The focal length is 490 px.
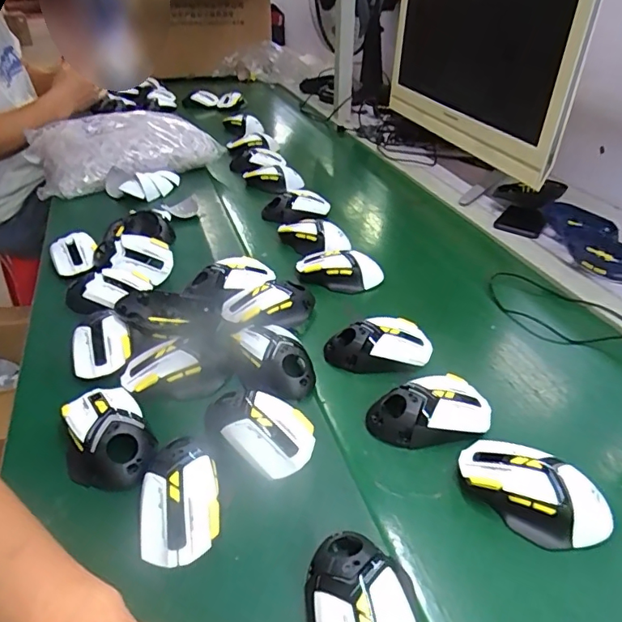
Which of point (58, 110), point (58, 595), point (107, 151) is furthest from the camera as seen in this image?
point (58, 110)

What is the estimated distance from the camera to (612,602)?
357 millimetres

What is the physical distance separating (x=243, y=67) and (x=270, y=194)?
50.14 inches

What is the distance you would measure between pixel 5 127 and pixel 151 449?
3.578 ft

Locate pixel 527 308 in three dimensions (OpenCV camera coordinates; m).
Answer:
(0.287, -0.004, 0.649)

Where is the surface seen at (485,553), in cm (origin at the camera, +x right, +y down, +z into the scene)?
(13.9, 19.3, 38.8)

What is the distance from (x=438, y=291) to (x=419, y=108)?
0.580m

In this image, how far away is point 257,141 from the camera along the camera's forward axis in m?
1.160

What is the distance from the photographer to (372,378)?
563 millimetres

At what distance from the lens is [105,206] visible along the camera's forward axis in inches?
36.75

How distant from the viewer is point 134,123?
3.419 ft

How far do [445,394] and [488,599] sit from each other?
17.7 cm

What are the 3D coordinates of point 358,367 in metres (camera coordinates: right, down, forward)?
(0.053, 0.063, 0.548)

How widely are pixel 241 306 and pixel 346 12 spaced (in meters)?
1.229

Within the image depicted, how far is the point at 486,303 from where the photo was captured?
66.7 cm

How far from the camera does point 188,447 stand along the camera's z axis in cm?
42.4

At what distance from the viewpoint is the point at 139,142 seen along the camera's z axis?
99.5cm

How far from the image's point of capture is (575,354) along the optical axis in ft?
1.924

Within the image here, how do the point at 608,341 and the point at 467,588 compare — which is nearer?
the point at 467,588

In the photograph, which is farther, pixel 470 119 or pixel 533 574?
pixel 470 119

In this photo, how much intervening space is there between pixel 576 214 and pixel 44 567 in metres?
0.827

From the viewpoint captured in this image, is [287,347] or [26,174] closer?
[287,347]

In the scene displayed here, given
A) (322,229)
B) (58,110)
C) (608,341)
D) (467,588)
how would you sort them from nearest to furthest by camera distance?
(467,588) < (608,341) < (322,229) < (58,110)
